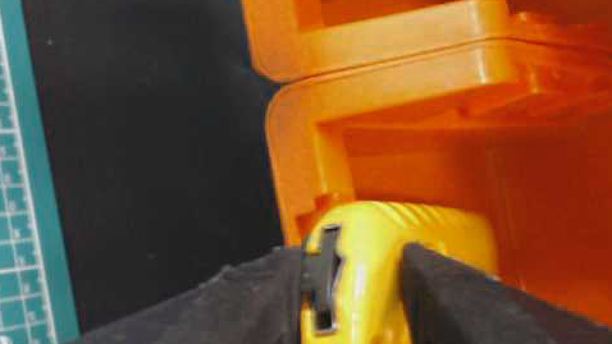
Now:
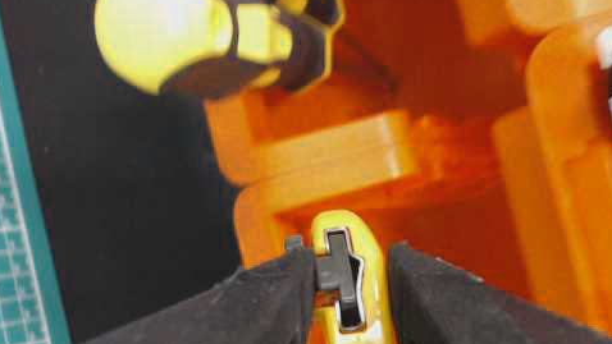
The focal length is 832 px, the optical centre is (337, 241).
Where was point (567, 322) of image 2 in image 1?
on the gripper
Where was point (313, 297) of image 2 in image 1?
moved
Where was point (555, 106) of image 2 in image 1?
out of view
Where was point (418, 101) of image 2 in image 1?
hidden
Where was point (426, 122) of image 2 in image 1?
[525, 17]
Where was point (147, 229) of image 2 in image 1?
[171, 150]
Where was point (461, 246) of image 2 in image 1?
[540, 190]
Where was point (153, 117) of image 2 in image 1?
[183, 20]
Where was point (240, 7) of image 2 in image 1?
out of view
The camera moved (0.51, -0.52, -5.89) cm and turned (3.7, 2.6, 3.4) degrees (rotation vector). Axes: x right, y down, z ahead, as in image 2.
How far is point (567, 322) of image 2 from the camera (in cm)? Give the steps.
Match in image 1: it moves with the camera, so can't triangulate
Depth by eye ~ 10.6 cm
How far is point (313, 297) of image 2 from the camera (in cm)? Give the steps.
Match in image 1: it moved, so can't triangulate
Depth by eye ~ 14.4 cm
